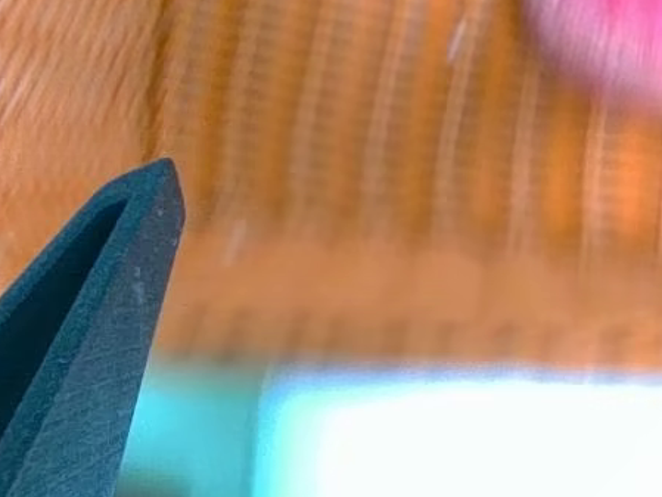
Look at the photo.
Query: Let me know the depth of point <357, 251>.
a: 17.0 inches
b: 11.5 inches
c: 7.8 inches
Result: b
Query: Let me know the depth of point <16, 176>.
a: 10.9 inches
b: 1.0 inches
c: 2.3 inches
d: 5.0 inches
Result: a
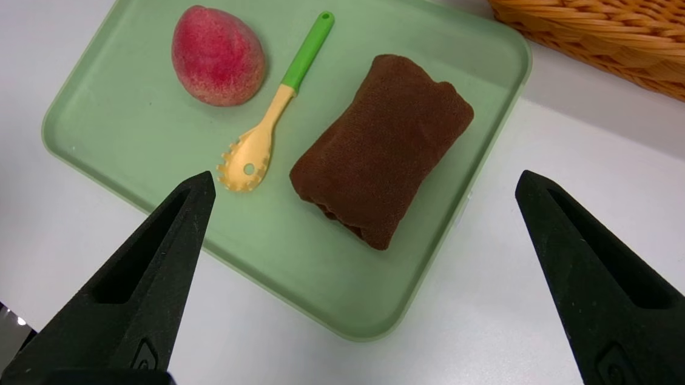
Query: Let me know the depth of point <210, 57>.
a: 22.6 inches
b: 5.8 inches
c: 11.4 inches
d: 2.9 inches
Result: c
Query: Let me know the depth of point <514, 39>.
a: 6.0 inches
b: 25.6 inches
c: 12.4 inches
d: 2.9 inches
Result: c
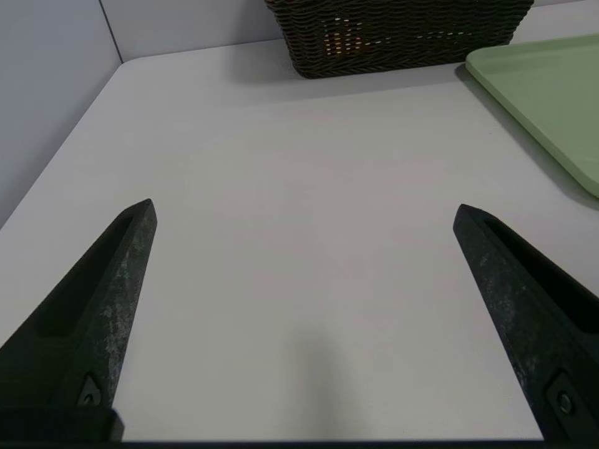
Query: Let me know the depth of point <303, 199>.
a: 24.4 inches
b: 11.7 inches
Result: b
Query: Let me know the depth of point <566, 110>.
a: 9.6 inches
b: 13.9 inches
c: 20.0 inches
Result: b
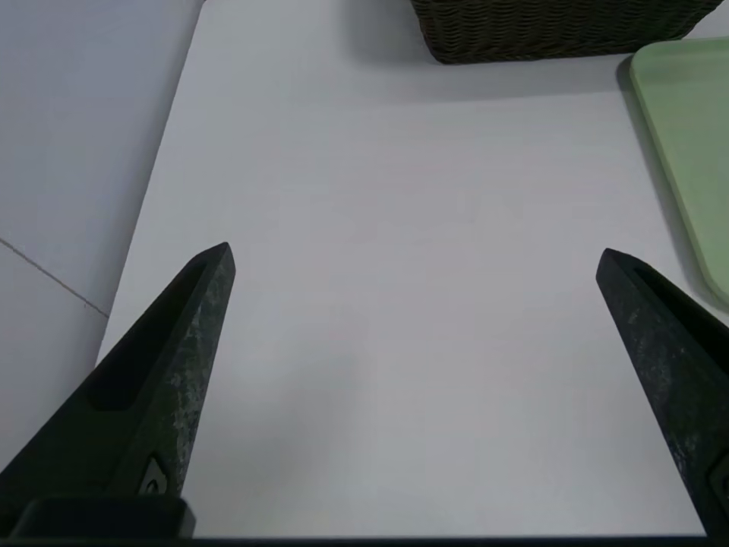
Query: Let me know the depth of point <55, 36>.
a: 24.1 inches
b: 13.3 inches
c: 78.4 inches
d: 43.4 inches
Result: b
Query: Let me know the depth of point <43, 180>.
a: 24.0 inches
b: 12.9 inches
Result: b
